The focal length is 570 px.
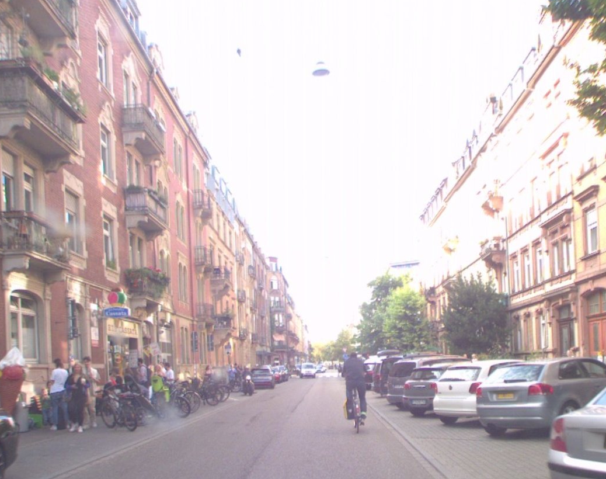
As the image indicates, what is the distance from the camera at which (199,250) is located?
124ft

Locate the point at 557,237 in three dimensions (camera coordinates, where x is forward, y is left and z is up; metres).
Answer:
(28.87, -12.81, -0.05)

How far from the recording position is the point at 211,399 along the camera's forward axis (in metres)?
21.5

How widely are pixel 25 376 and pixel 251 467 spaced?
774 centimetres

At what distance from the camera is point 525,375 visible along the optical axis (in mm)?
9736

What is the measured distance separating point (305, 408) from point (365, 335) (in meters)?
47.5

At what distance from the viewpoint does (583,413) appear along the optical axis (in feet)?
15.0

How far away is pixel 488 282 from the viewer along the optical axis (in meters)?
34.8

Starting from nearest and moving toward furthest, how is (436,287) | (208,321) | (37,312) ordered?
(37,312) → (208,321) → (436,287)

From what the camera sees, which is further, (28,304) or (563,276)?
(563,276)

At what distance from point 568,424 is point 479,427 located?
772cm

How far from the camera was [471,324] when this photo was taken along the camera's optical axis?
112 ft

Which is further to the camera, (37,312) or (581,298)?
(581,298)

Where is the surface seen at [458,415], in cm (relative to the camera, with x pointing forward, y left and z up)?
(1231, -356, -395)

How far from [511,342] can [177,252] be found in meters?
21.4

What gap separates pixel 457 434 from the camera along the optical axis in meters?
10.8

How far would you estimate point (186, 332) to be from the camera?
32804 millimetres

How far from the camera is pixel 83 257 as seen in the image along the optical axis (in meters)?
19.6

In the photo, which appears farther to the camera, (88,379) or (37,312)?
(37,312)

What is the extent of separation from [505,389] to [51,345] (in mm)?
13013

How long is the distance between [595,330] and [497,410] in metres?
18.3

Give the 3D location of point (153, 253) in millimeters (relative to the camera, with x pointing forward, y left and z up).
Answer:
(27909, 7157, -850)

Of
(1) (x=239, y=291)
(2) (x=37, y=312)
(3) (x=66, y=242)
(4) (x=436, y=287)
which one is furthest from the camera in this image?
(4) (x=436, y=287)
